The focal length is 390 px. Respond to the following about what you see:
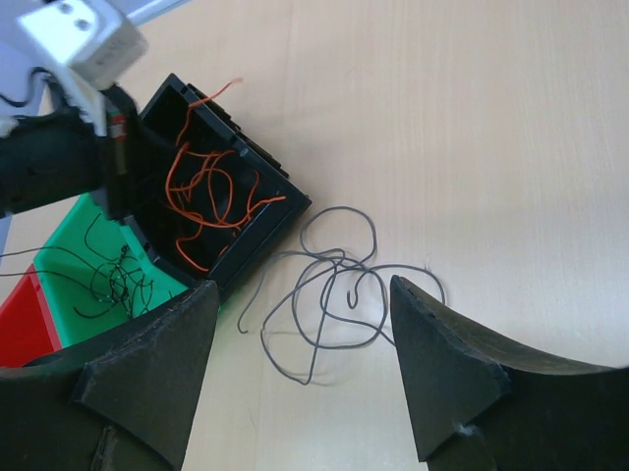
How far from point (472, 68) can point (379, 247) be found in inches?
6.30

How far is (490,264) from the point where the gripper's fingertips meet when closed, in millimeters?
169

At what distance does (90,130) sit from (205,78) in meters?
0.241

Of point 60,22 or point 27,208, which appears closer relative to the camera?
point 60,22

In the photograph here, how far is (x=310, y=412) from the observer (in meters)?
0.300

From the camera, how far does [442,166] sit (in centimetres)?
29.7

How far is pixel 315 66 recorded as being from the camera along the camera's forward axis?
0.381 metres

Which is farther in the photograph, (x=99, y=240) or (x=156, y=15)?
(x=156, y=15)

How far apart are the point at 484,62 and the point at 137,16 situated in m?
0.522

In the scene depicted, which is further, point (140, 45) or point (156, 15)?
point (156, 15)

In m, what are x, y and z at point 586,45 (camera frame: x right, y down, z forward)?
(0.189, -0.135, 0.268)

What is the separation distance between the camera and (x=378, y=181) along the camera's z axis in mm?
320

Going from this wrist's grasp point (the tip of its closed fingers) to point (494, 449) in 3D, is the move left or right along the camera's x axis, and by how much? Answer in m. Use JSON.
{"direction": "right", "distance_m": 0.036}

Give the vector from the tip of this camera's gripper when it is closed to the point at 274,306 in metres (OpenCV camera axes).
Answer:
(-0.031, 0.040, 0.189)

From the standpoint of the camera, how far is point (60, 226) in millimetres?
395

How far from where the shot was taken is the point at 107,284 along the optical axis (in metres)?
0.426

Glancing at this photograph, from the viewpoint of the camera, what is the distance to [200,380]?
12.7 centimetres

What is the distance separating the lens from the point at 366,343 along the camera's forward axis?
29.2 centimetres

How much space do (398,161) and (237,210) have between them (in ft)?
0.527

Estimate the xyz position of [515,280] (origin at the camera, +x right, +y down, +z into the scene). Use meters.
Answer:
(0.131, 0.028, 0.255)

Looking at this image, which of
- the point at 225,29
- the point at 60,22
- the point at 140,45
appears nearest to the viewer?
the point at 60,22

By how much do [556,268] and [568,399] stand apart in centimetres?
23.4

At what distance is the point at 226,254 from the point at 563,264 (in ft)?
0.796

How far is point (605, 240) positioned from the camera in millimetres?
236

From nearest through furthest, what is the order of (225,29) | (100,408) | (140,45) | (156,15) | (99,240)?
(100,408) < (140,45) < (99,240) < (225,29) < (156,15)

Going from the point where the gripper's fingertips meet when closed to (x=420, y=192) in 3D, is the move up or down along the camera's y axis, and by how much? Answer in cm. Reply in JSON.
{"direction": "up", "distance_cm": 5.4}

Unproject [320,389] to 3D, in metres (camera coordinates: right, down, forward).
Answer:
(0.003, 0.117, 0.301)
